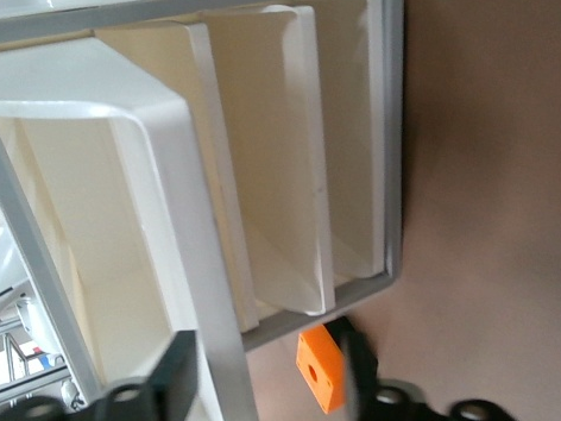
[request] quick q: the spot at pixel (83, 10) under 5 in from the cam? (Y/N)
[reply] N.
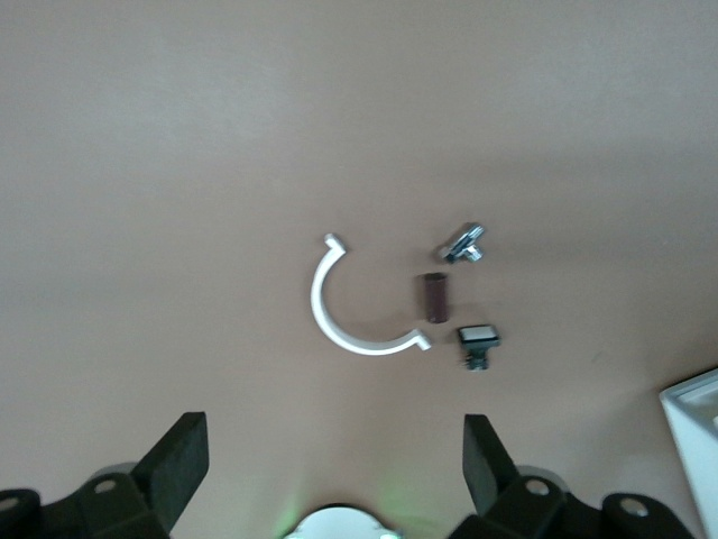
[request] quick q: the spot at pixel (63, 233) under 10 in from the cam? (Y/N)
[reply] N.
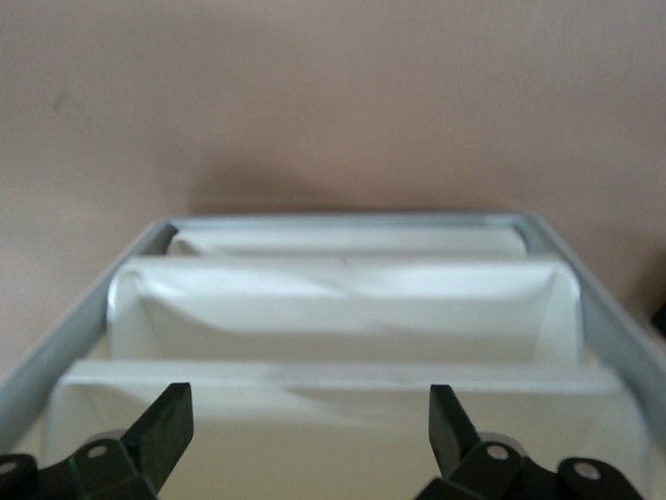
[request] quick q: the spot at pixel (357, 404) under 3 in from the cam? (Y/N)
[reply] N.
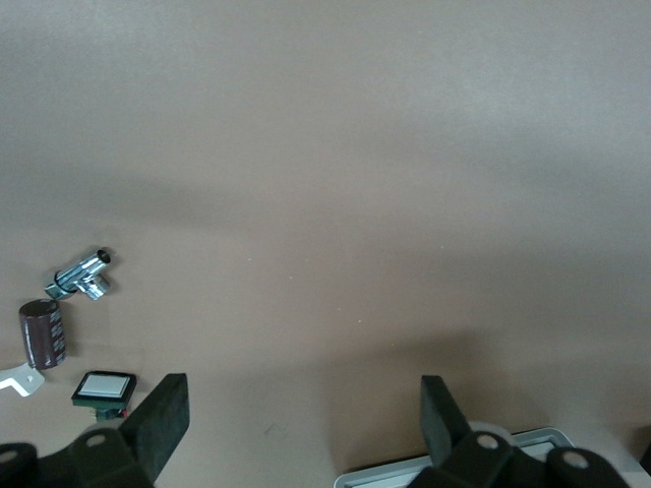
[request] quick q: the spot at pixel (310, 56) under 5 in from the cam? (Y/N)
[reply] N.
